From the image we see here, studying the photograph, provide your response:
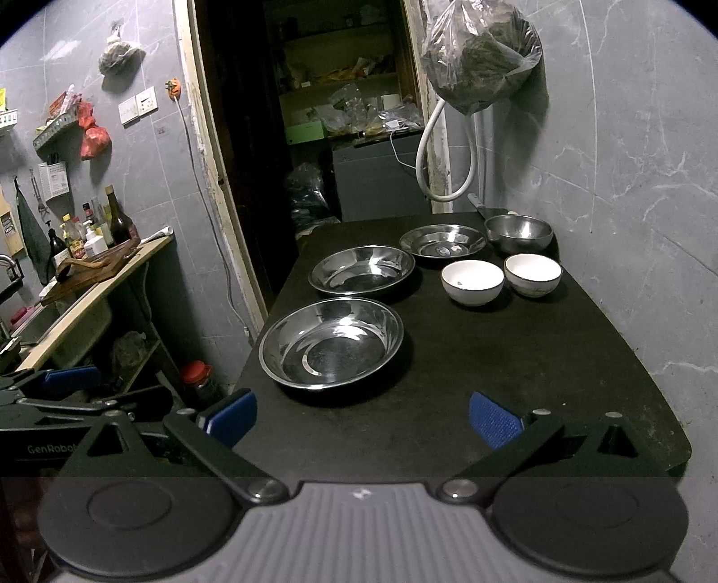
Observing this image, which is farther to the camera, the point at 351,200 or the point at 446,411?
the point at 351,200

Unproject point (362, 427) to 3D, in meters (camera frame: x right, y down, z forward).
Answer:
(-0.005, 0.111, 0.300)

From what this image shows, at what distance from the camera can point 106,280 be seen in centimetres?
77.8

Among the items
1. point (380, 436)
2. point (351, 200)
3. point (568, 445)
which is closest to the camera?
point (568, 445)

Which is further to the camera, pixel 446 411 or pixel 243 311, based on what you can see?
pixel 243 311

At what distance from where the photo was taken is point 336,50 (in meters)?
1.659

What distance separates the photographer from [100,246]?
3.199 ft

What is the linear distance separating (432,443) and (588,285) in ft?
1.166

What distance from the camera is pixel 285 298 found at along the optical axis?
52.8 cm

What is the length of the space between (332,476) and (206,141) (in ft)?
3.519

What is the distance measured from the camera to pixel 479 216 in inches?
29.21

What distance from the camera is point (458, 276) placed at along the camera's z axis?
1.542 ft

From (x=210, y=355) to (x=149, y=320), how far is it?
33.9 centimetres

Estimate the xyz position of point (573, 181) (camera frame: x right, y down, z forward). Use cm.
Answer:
(32.1, -19.9, 42.1)

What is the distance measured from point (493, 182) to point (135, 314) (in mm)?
1348

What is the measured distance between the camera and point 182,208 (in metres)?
1.010

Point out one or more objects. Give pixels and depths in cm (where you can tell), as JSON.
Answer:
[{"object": "dark table", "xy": [516, 358], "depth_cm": 34.4}, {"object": "steel bowl", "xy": [518, 232]}]

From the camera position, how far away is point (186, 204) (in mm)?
1004
